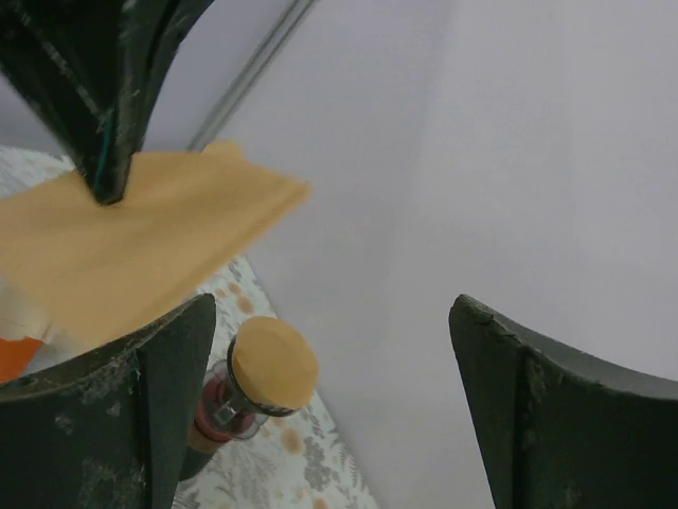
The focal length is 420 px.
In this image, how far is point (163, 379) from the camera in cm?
10.5

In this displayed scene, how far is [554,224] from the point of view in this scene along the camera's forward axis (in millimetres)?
570

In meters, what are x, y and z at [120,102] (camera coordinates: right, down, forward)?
(-0.091, -0.064, 0.172)

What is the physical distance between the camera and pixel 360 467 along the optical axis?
740 mm

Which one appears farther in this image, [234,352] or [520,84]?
[520,84]

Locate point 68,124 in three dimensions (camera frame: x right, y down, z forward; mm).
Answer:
(-117, -57, 179)

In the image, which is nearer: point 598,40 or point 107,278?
point 107,278

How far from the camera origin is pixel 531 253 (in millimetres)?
587

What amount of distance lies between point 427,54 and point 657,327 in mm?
508

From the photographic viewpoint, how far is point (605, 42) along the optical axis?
0.539m

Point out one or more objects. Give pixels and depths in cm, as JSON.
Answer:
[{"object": "filter", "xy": [138, 244], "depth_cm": 19.0}]

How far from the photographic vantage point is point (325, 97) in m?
0.774

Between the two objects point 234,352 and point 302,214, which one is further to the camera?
point 302,214

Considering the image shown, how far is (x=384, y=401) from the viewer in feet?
2.345

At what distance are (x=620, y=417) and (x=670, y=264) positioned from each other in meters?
0.581

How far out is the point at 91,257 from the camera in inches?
7.38

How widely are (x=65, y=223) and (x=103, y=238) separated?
0.78 inches

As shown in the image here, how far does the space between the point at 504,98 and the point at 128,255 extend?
0.584 metres
